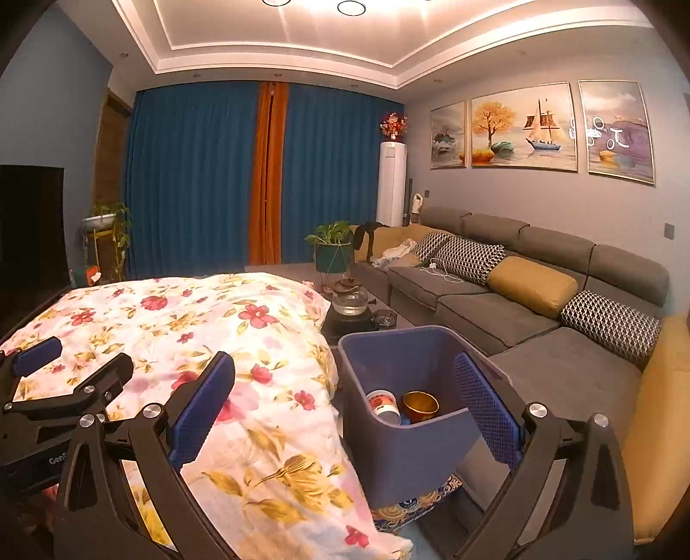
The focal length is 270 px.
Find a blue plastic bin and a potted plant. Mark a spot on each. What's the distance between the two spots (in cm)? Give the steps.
Blue plastic bin: pixel (401, 463), depth ≈ 24.8 cm
Potted plant: pixel (331, 240), depth ≈ 141.9 cm
Difference across the image ≈ 45.0 cm
Depth difference = 141.9 - 24.8 = 117.1 cm
Straight-line distance = sqrt(difference across the image^2 + depth difference^2) = sqrt(45.0^2 + 117.1^2) = 125.4 cm
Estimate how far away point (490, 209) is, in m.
2.24
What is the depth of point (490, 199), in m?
2.22
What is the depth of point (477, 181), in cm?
234.5
